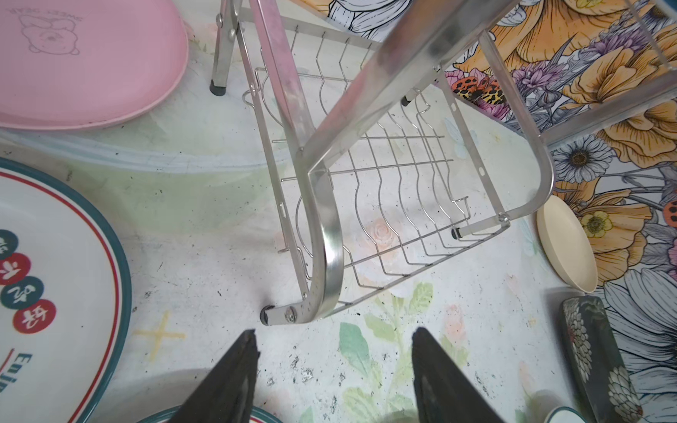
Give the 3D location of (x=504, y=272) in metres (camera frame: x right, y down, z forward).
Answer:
(0.283, 0.097, 0.453)

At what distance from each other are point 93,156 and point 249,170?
123mm

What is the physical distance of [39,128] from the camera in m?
0.18

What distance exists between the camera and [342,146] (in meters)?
0.11

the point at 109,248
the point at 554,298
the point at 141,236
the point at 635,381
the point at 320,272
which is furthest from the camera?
the point at 635,381

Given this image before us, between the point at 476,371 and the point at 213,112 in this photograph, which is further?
the point at 476,371

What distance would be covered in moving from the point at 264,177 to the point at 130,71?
151 millimetres

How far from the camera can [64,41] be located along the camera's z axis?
0.701 ft

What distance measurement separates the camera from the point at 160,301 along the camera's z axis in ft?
0.67

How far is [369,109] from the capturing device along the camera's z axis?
87mm

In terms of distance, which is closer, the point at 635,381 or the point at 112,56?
the point at 112,56

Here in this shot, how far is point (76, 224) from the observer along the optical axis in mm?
178

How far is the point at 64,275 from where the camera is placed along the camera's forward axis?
175 mm

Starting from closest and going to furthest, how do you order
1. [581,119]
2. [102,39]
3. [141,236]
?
[141,236]
[102,39]
[581,119]

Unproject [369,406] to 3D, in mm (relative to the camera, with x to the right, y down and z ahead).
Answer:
(30, 177, 264)

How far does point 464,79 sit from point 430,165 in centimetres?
27.5

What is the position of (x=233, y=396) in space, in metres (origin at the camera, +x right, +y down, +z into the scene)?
(-0.027, 0.043, 0.068)

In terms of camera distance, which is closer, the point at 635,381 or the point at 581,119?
the point at 635,381

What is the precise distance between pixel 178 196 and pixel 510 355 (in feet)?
1.57

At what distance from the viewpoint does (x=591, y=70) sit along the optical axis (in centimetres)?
55.2

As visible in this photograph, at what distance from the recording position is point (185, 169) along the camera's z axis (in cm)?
23.9

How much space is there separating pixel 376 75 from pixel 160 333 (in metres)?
0.23

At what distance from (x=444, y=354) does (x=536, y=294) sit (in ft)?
1.74
